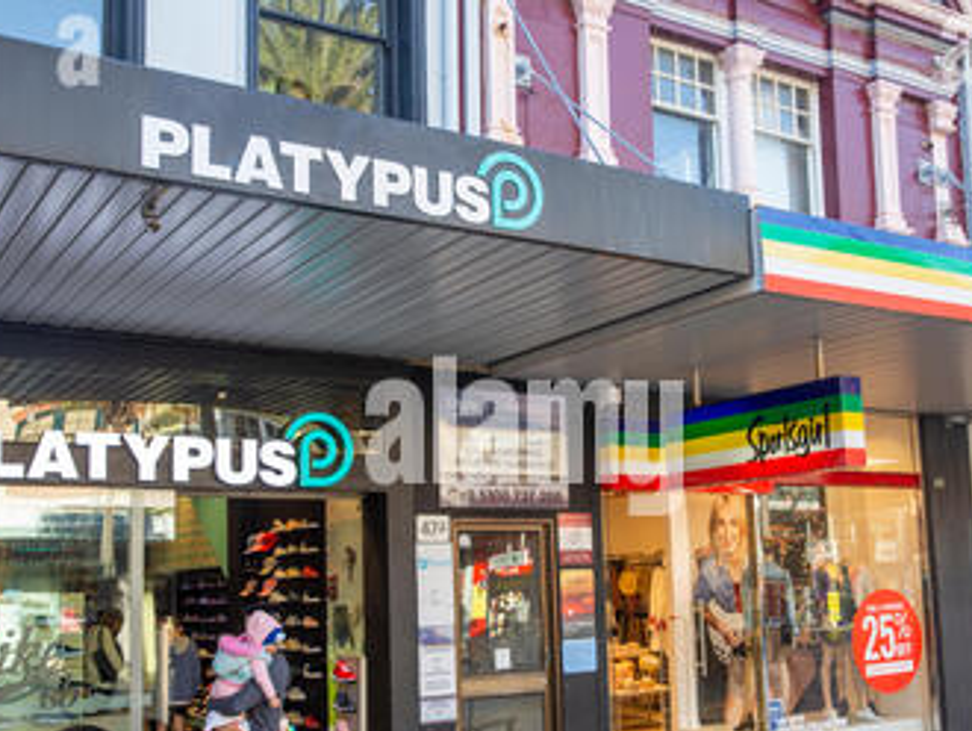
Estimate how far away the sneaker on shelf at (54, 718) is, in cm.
779.3
